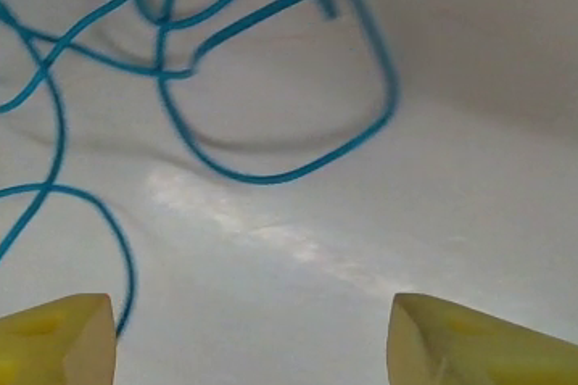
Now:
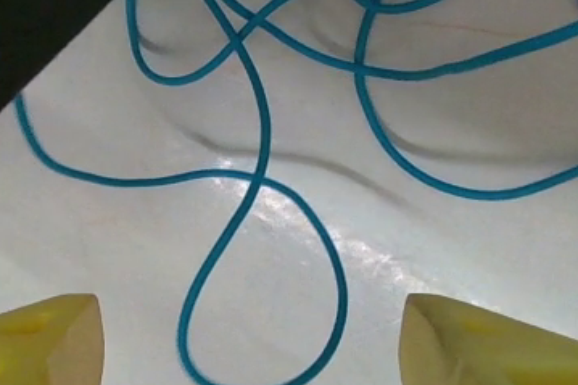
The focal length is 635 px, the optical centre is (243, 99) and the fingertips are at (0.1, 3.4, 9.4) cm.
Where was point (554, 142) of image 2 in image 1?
[320, 127]
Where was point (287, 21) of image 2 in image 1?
[92, 41]
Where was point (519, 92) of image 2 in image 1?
[287, 87]
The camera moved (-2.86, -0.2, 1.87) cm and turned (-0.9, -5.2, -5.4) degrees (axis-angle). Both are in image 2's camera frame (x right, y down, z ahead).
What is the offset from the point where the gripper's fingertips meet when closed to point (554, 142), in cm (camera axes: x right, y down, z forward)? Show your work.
Match in image 1: (320, 127)
Lens distortion: small
Corrected for the turn = (320, 127) rotated by (0.9, 5.2, 5.4) degrees = (377, 127)
Shift in x = 377 - 554 = -177 px
Pixels from centre = 377 - 243 = 134 px
Depth = (focal length · move right - pixels from centre · move ahead) / shift = (635 · (-2.86) - 134 · 1.87) / (-177) = (-1816.1 - 250.58) / (-177) = -2066.68 / (-177) = 11.7 cm
Right of the camera = (x - centre x) · depth / focal length = (554 - 243) · 11.7 / 635 = 5.7 cm
Down from the camera = (y - centre y) · depth / focal length = (142 - 99) · 11.7 / 635 = 0.8 cm
From the fingertips = (right, down, depth) - fingertips = (5.7, 0.8, 11.7) - (0.1, 3.4, 9.4) = (5.6, -2.6, 2.3) cm
Between the fingers? no
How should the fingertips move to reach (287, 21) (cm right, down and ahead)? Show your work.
Match in image 1: (92, 41)
Lens distortion: small
Corrected for the turn = (92, 41) rotated by (0.9, 5.2, 5.4) degrees = (158, 21)
Shift in x = 158 - 287 = -129 px
Pixels from centre = 158 - 243 = -85 px
Depth = (focal length · move right - pixels from centre · move ahead) / shift = (635 · (-2.86) - (-85) · 1.87) / (-129) = (-1816.1 - (-158.95)) / (-129) = -1657.15 / (-129) = 12.8 cm
Right of the camera = (x - centre x) · depth / focal length = (287 - 243) · 12.8 / 635 = 0.9 cm
Down from the camera = (y - centre y) · depth / focal length = (21 - 99) · 12.8 / 635 = -1.6 cm
From the fingertips = (right, down, depth) - fingertips = (0.9, -1.6, 12.8) - (0.1, 3.4, 9.4) = (0.8, -5.0, 3.4) cm
Between the fingers? no
